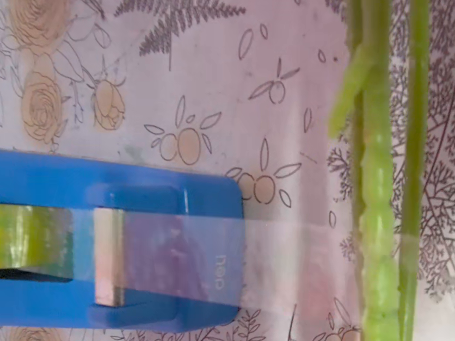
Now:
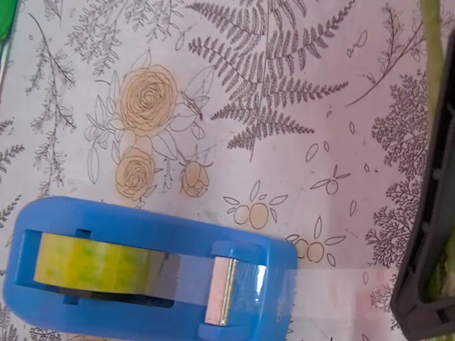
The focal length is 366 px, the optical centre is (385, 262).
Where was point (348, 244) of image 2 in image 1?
[305, 174]
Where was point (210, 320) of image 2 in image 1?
[101, 299]
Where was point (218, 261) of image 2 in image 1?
[98, 214]
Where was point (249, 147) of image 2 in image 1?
[166, 48]
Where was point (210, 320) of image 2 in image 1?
[101, 300]
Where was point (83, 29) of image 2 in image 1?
out of view
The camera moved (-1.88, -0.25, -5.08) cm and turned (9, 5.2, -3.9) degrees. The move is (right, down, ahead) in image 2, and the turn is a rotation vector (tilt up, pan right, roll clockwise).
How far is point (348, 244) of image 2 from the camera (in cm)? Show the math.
In image 1: (305, 174)
Lens distortion: small, but non-square pixels can throw off triangulation
Depth by eye ≈ 17.3 cm
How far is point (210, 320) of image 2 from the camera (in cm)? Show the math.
In image 1: (101, 300)
Lens distortion: small, but non-square pixels can throw off triangulation
Depth by eye ≈ 14.2 cm
